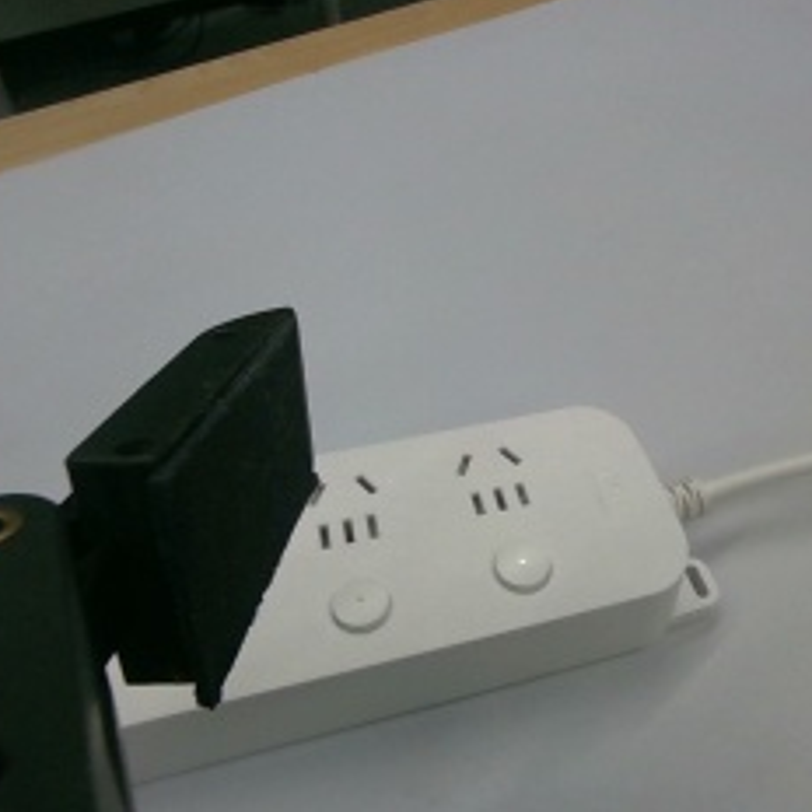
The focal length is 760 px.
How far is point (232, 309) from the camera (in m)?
0.316
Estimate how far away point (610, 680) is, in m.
0.211
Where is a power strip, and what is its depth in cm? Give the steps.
Position in the image: (488, 565)
Edge pixels: (361, 450), (429, 703)
Size in pixels = √((429 - 361)² + (703 - 450)²) = 262 px
Real size ≈ 7.3 cm
Distance = focal length · real size / size in pixels = 760 · 7.3 / 262 = 21.2 cm
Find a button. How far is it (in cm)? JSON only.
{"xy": [365, 600], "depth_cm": 18.9}
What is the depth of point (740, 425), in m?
0.279
